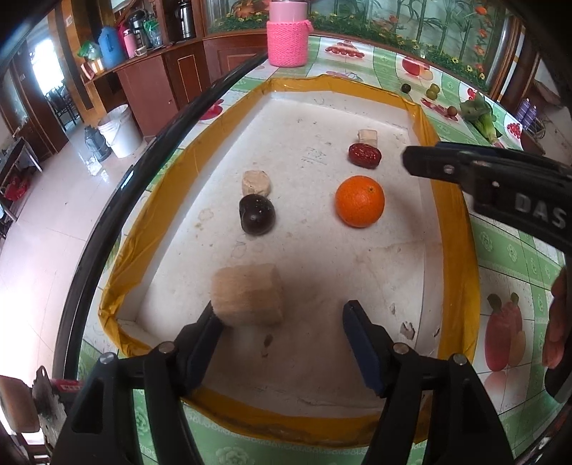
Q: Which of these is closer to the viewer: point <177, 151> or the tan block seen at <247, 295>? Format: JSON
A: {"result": "tan block seen at <247, 295>"}
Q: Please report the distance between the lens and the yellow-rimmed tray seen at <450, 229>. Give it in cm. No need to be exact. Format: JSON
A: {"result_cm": 11}
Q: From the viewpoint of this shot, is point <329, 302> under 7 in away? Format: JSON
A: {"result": true}
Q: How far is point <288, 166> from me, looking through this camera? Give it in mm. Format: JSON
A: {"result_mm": 176}
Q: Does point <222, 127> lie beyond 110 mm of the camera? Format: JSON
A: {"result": true}
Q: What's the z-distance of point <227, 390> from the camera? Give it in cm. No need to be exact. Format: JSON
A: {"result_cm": 10}
